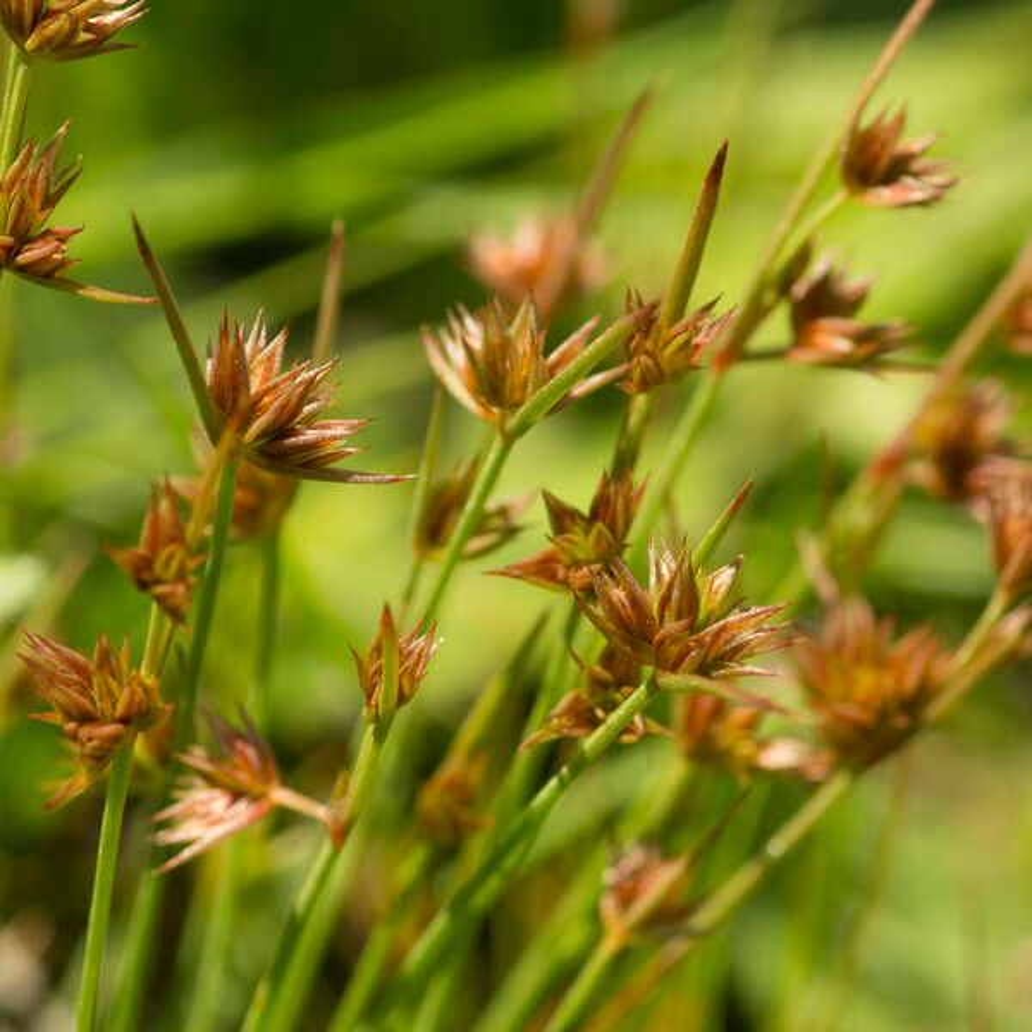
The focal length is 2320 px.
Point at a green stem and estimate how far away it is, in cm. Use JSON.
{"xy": [511, 848], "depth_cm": 10.4}
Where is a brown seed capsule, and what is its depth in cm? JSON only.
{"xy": [681, 618], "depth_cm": 8.7}
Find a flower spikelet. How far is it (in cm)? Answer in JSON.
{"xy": [92, 702], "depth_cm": 9.1}
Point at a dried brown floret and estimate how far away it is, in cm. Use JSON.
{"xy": [503, 360], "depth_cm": 9.5}
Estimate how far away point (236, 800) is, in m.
0.100
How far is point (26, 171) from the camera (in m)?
0.090
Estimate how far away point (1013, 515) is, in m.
0.110
